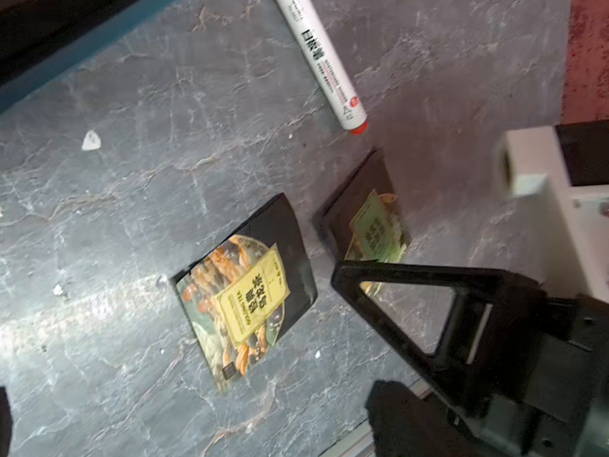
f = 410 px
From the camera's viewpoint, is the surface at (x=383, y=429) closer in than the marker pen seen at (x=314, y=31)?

Yep

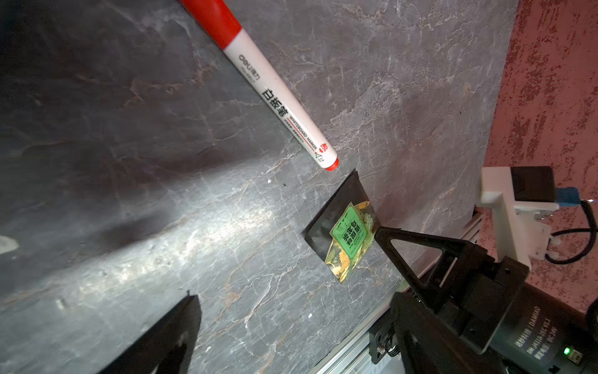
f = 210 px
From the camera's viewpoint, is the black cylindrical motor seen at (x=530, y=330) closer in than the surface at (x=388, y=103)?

Yep

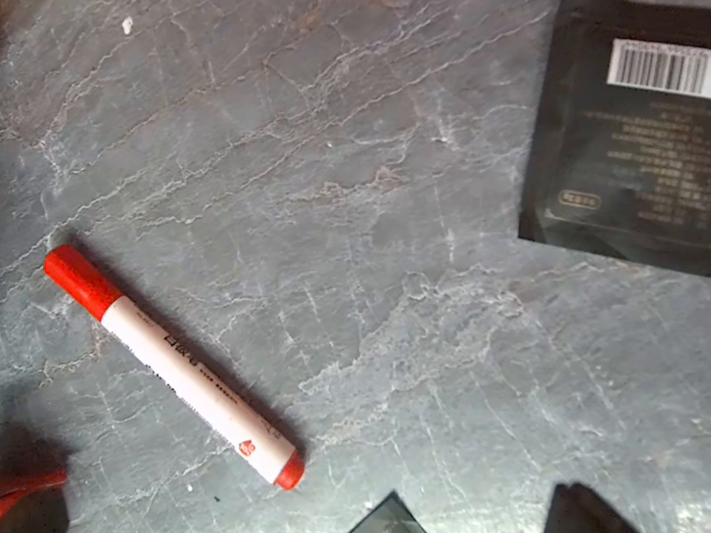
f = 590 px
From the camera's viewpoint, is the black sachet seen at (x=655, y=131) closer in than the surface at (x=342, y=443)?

Yep

